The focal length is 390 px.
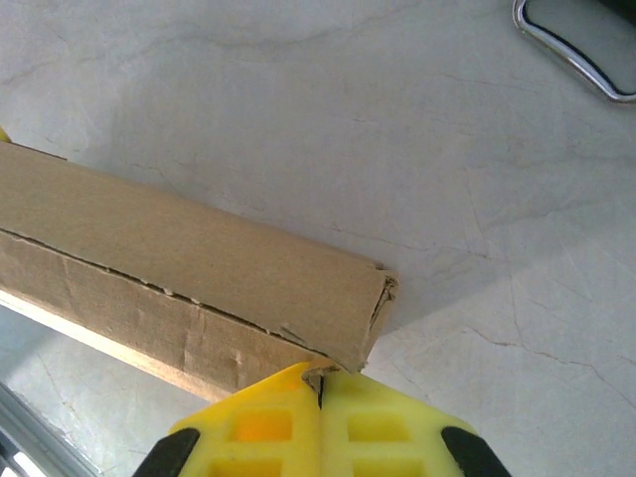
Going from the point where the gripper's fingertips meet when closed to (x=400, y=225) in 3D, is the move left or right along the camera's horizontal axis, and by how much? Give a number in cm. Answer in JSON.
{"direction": "right", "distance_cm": 5.7}

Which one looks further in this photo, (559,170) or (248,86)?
(248,86)

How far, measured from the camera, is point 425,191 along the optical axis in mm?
260

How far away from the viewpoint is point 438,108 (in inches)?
10.40

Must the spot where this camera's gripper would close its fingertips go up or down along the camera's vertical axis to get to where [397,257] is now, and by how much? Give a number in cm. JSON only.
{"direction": "up", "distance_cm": 2.3}

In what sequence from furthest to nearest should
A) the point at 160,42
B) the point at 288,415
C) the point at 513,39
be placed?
1. the point at 160,42
2. the point at 513,39
3. the point at 288,415

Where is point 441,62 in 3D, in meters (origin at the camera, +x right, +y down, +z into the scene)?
(0.088, -0.123, 0.268)

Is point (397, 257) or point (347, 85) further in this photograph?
point (347, 85)

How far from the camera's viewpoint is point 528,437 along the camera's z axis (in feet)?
0.736

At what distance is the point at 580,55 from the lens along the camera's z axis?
0.233 m

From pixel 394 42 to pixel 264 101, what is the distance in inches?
4.14

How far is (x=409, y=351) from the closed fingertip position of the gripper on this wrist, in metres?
0.172

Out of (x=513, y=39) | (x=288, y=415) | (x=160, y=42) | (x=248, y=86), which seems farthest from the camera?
(x=160, y=42)

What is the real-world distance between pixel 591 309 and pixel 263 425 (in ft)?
0.746

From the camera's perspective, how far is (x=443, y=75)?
10.48 inches

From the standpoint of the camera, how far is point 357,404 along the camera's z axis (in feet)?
0.238

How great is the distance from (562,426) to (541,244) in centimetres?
10.5

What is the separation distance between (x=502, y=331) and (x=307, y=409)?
0.203 meters

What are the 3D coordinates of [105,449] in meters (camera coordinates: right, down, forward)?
(-0.165, 0.167, 0.308)

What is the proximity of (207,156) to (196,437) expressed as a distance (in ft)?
0.915

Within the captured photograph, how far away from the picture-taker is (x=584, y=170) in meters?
0.233

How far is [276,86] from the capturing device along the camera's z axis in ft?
0.996

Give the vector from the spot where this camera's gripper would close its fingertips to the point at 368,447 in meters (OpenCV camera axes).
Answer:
(0.007, -0.002, -0.031)

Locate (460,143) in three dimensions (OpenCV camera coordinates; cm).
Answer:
(9.7, -6.4, 25.7)

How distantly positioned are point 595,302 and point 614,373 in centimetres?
3.9

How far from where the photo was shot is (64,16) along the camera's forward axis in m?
0.386

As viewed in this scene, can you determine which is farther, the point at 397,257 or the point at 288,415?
the point at 397,257
